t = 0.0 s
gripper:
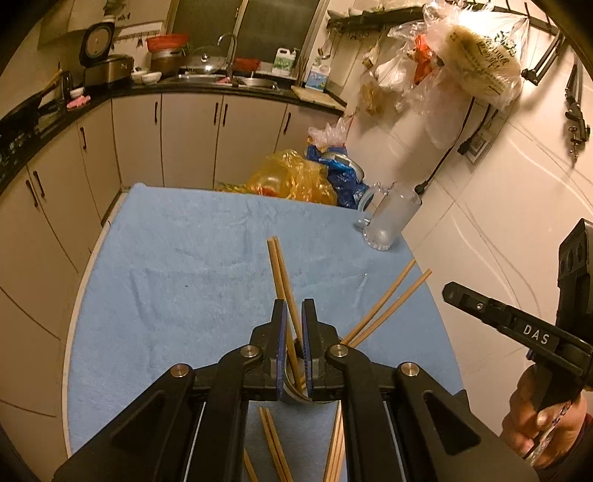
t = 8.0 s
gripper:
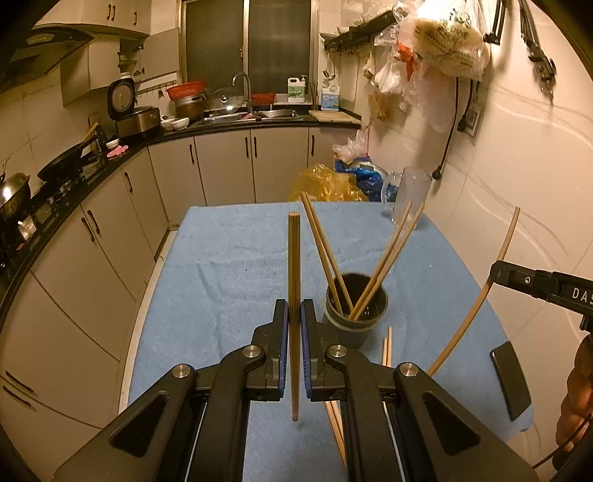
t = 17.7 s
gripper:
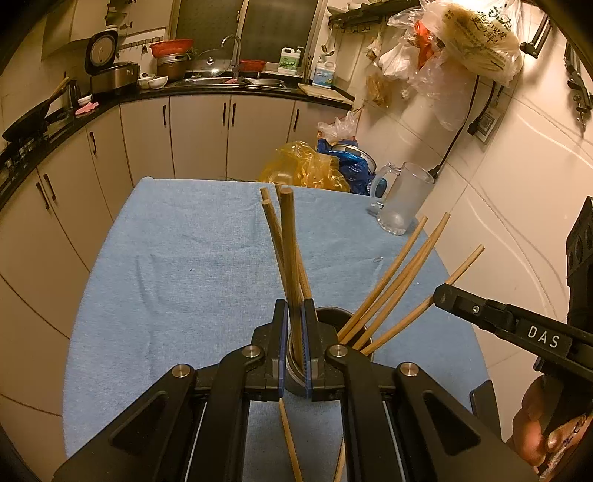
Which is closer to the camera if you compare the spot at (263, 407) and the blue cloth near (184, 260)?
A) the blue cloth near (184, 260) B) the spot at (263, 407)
B) the spot at (263, 407)
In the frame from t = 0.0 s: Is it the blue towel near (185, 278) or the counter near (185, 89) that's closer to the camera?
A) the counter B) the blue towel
B) the blue towel
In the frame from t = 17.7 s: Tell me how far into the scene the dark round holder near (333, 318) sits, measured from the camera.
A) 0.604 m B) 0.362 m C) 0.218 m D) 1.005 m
C) 0.218 m
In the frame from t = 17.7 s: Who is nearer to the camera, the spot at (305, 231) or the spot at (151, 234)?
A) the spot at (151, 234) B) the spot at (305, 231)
A) the spot at (151, 234)
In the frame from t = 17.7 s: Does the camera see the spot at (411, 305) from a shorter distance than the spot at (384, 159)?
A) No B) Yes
B) Yes
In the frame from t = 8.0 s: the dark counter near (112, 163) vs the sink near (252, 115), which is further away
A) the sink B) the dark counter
A) the sink
